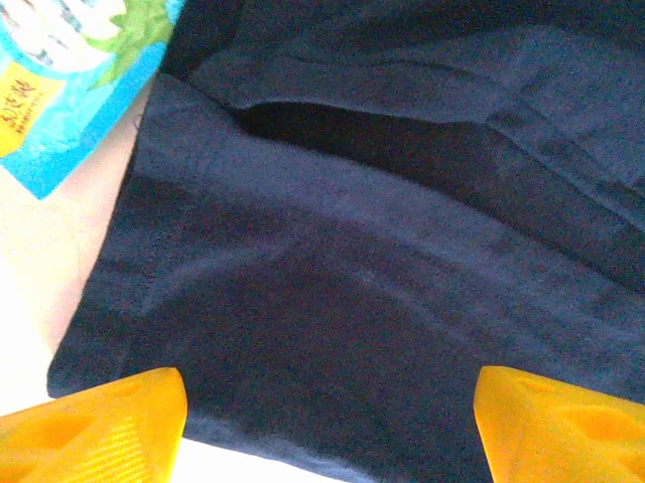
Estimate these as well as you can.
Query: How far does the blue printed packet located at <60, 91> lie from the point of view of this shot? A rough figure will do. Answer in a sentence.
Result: Along the camera's viewing axis, the blue printed packet located at <60, 91> is 5 in out.
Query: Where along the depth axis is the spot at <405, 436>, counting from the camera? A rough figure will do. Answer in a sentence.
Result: The distance from the camera to the spot at <405, 436> is 7 in.
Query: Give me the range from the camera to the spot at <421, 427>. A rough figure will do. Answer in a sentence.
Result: The range from the camera to the spot at <421, 427> is 7 in.
